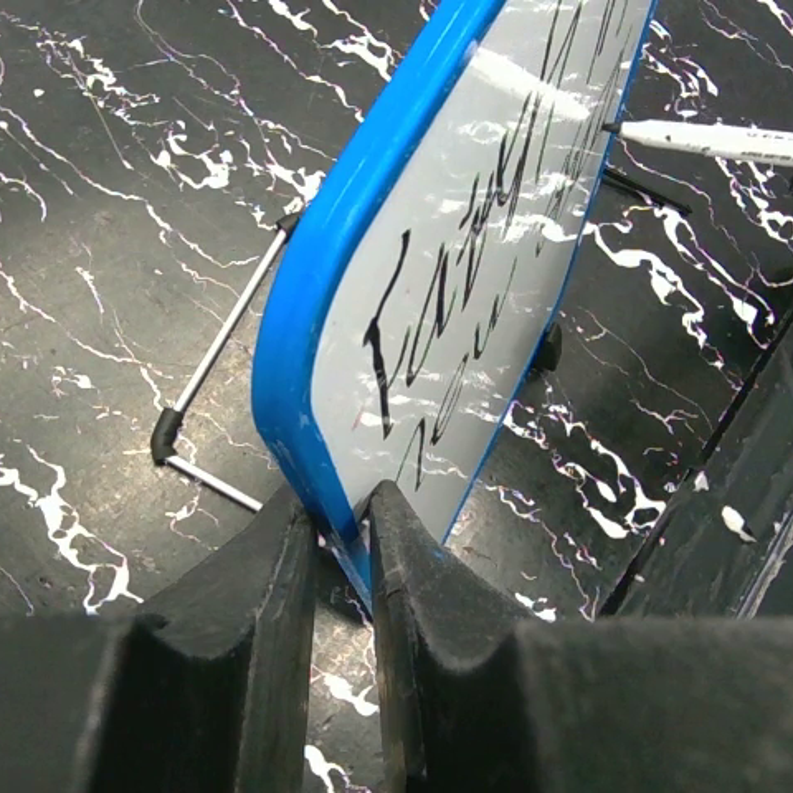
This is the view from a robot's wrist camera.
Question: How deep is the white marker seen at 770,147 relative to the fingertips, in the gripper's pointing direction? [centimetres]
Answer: Roughly 13.4 centimeters ahead of the tips.

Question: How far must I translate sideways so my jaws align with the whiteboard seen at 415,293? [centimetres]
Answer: Probably 1.2 centimeters right.

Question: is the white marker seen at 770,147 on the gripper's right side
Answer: yes

